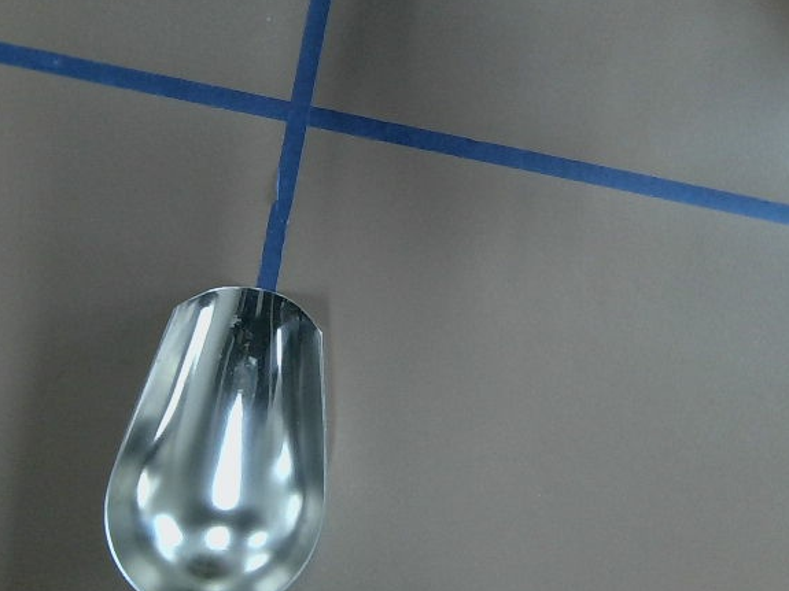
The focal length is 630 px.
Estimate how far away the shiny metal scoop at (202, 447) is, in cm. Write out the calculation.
Real span ≈ 9.5 cm
Edges: (127, 429), (324, 478)
Span in the image = √((324 - 127)² + (478 - 429)²) = 203 px
Depth = focal length · real span / span in the image = 630 · 9.5 / 203 = 29.5 cm
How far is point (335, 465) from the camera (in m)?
0.330
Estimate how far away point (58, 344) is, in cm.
31.4
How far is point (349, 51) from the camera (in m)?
0.313
